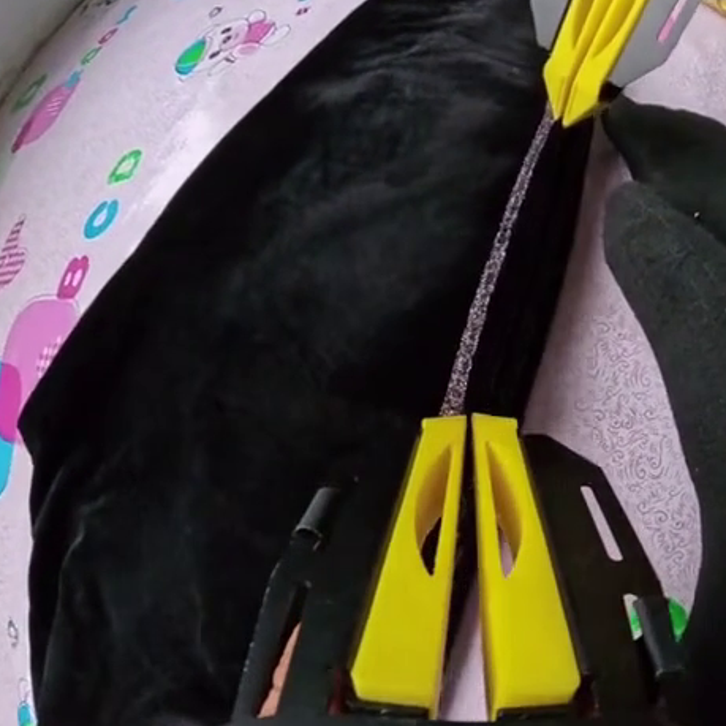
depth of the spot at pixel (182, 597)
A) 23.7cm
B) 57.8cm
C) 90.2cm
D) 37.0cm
A
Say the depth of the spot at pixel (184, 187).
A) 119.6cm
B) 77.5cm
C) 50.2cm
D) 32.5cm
D
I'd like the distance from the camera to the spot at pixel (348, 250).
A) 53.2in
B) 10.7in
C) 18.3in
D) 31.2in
B
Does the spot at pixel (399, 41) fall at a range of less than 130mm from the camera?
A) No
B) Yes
A
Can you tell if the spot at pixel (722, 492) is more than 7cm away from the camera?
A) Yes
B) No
A
